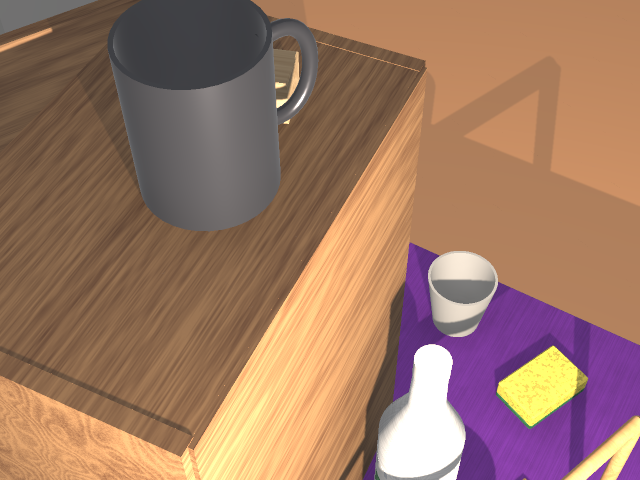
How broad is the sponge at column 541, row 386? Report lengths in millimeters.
about 59 mm
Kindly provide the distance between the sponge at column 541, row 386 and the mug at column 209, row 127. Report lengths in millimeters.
about 652 mm
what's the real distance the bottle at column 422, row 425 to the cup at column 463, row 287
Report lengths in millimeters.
about 370 mm
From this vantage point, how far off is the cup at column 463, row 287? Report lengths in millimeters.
about 1107 mm
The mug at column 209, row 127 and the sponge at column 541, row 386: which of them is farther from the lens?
the sponge
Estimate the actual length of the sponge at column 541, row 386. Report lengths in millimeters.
about 89 mm
